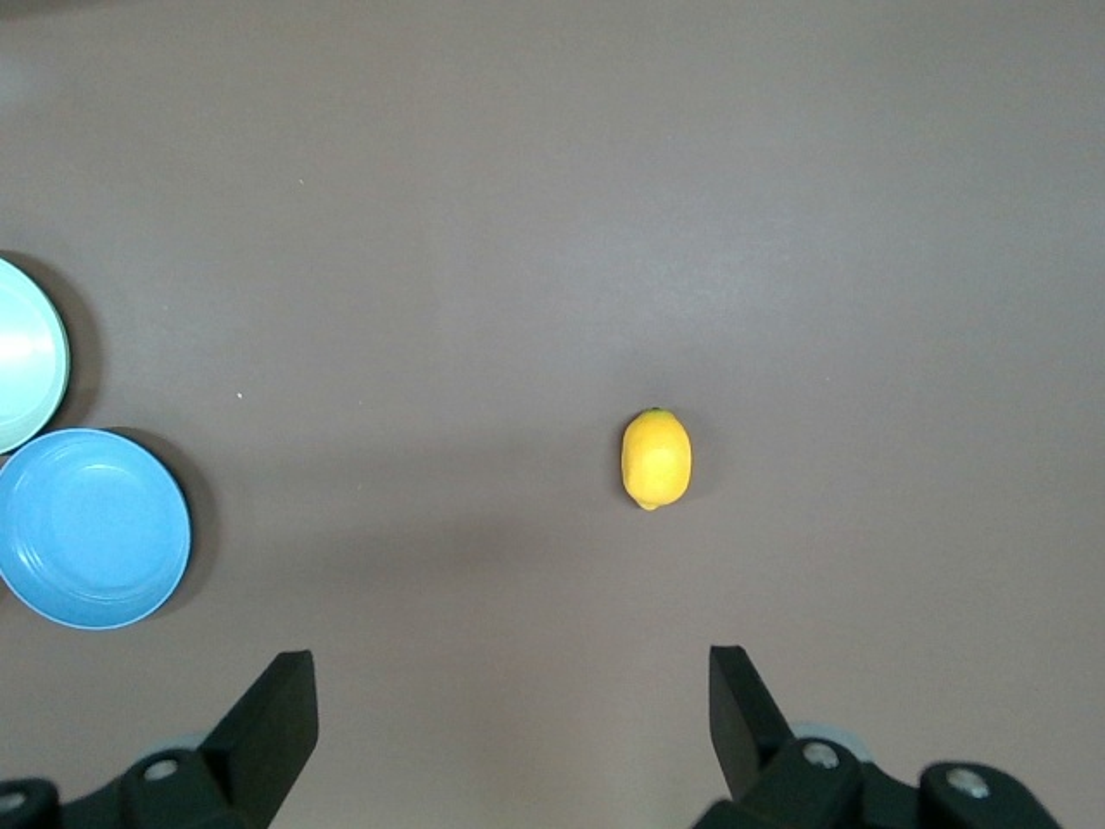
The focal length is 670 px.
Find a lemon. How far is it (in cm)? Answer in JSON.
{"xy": [658, 441], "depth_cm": 57.7}
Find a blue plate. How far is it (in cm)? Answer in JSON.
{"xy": [94, 513], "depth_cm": 65.1}
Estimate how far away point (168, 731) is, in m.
0.685
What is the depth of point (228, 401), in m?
0.643
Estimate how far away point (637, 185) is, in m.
0.609
